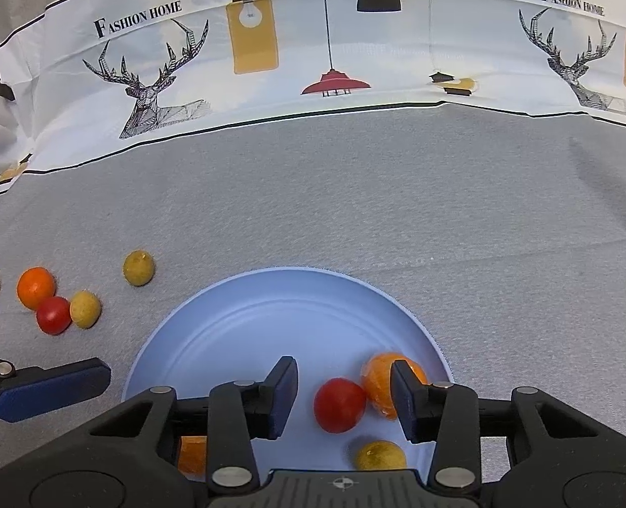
How far are pixel (526, 222) and pixel (355, 141) from each other?
A. 18.1 centimeters
B. 31.2 centimeters
Answer: A. 18.1 centimeters
distance from pixel (622, 66) to pixel (505, 86)?
A. 45.3 centimeters
B. 28.3 centimeters
Answer: B. 28.3 centimeters
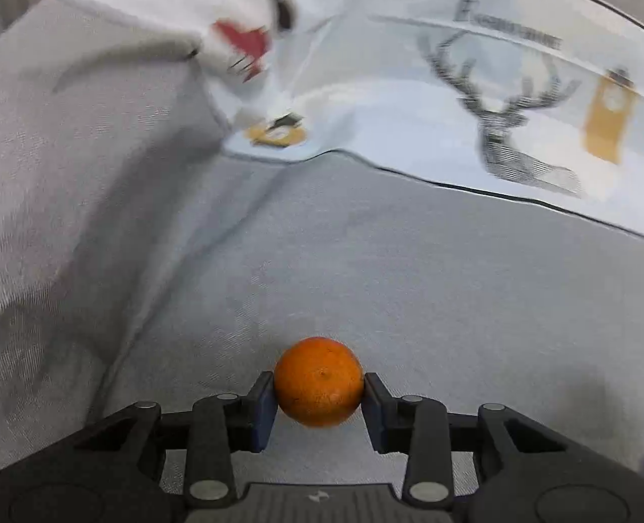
How far are pixel (337, 235) and pixel (299, 95) from each other?
A. 22.3 centimeters
B. 13.9 centimeters
Answer: A. 22.3 centimeters
distance from pixel (435, 67) to pixel (124, 159)?
A. 19.1 centimeters
B. 115.6 centimeters
C. 34.8 centimeters
D. 63.5 centimeters
Answer: C. 34.8 centimeters
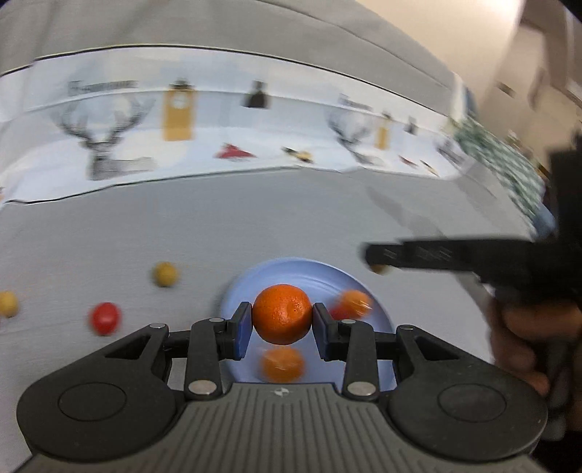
How far are pixel (215, 73) and pixel (490, 133) from each other?
A. 247.0 centimeters
B. 484.1 centimeters
C. 126.0 centimeters
D. 949.0 centimeters
Answer: C. 126.0 centimeters
distance from pixel (67, 134) to pixel (91, 256)?
A. 8.1 centimeters
B. 28.9 centimeters
C. 15.3 centimeters
D. 4.3 centimeters
Answer: B. 28.9 centimeters
